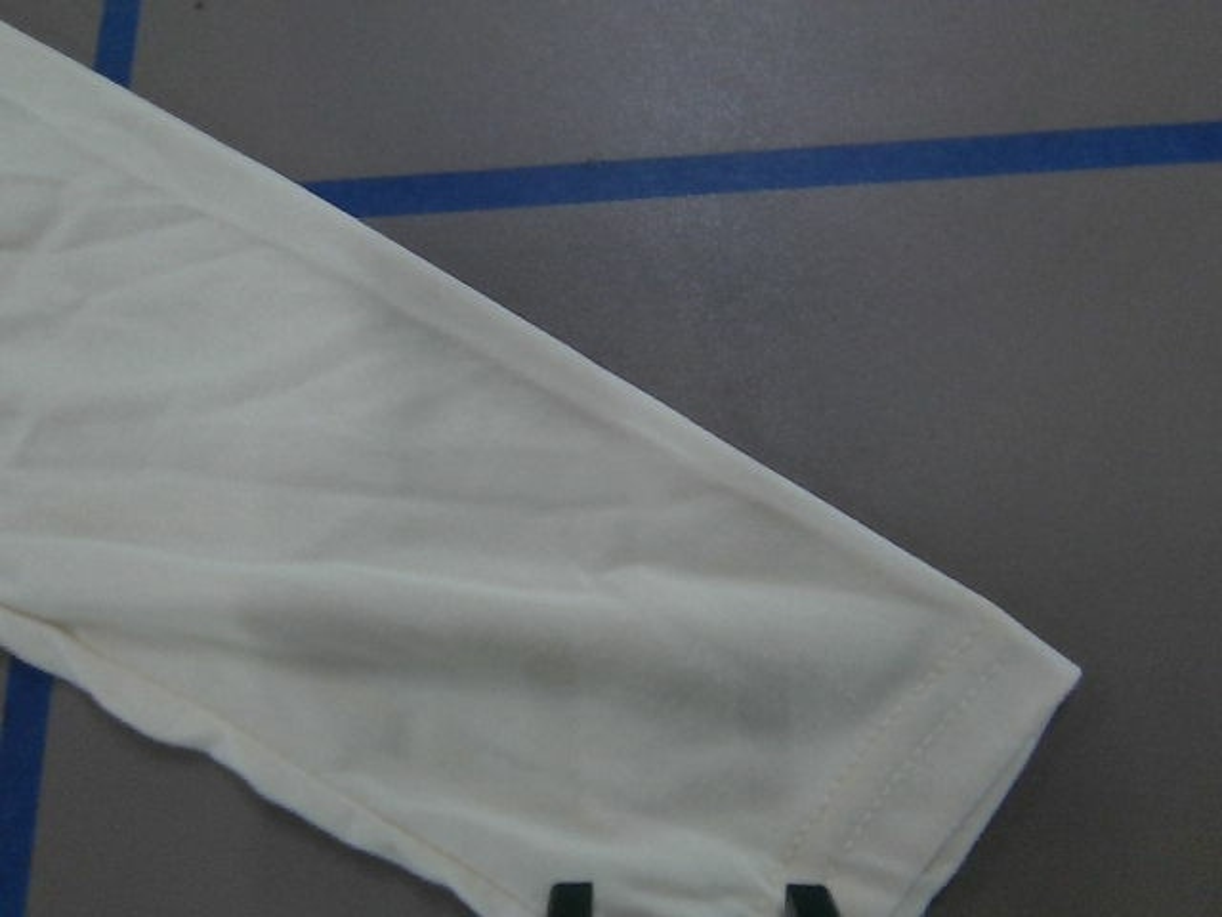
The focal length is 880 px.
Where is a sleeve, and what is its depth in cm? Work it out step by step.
Position in the image: (350, 535)
Edges: (272, 800), (547, 337)
Size in pixels = sqrt((547 - 272)**2 + (800 - 337)**2) = 539 px
Actual size ~ 10.9 cm
Distance from the camera = focal length * actual size / size in pixels = 880 * 10.9 / 539 = 17.8 cm
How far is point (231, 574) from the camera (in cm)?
18.3
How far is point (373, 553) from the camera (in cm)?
18.3
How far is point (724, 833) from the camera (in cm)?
16.6
